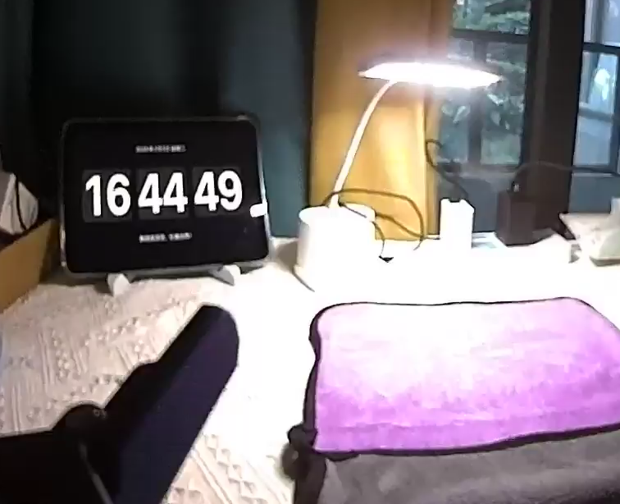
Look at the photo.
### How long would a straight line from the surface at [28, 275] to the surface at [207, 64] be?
33.2 cm

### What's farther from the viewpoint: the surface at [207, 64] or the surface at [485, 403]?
the surface at [207, 64]

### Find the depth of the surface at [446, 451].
30.9 cm

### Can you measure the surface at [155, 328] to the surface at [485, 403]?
30.4 cm

